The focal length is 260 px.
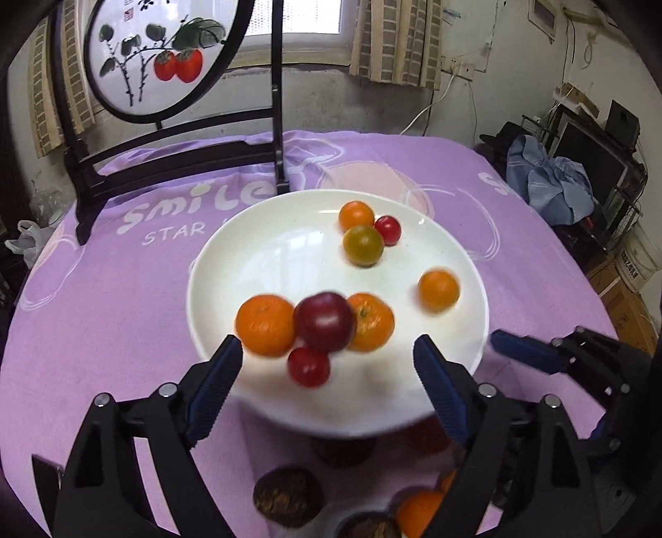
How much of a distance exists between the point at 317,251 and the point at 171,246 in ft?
0.55

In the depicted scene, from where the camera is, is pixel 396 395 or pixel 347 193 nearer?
pixel 396 395

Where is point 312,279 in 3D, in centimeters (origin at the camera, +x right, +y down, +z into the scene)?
(-1.4, 0.6, 23.5)

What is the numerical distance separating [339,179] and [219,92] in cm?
74.6

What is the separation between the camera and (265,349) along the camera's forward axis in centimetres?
16.0

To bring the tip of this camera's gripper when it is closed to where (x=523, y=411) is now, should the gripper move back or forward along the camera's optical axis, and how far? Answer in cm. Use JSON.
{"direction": "back", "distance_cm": 7.1}

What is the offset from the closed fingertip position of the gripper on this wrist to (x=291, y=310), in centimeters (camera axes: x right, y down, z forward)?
(-2.4, -1.0, 3.9)

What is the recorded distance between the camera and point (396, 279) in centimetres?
24.0

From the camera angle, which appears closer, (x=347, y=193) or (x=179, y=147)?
(x=347, y=193)

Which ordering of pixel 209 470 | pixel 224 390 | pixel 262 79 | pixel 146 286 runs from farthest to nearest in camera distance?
pixel 262 79 → pixel 146 286 → pixel 209 470 → pixel 224 390

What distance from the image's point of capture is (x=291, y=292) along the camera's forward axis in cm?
22.4

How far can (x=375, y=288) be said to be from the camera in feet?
0.76

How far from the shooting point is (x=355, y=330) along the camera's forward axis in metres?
0.16

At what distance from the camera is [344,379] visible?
17.1 cm

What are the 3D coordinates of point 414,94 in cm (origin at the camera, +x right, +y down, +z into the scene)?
(35.9, -73.4, 81.6)

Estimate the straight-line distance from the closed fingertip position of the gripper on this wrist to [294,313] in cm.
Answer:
3.4

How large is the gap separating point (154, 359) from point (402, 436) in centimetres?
21.1

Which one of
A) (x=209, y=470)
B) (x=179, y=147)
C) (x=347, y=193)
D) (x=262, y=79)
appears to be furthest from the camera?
(x=262, y=79)

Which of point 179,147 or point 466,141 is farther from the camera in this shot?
point 466,141

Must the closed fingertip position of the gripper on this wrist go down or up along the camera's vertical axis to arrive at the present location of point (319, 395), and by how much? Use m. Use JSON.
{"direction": "down", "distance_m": 0.049}

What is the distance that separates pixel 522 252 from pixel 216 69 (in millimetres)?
451

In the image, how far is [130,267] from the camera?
231 mm

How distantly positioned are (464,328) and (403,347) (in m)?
0.06

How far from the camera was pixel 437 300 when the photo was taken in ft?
0.65

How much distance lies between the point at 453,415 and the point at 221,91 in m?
1.03

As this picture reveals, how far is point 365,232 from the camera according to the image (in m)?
0.23

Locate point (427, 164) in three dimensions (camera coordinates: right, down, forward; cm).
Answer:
(17.6, -19.0, 39.4)
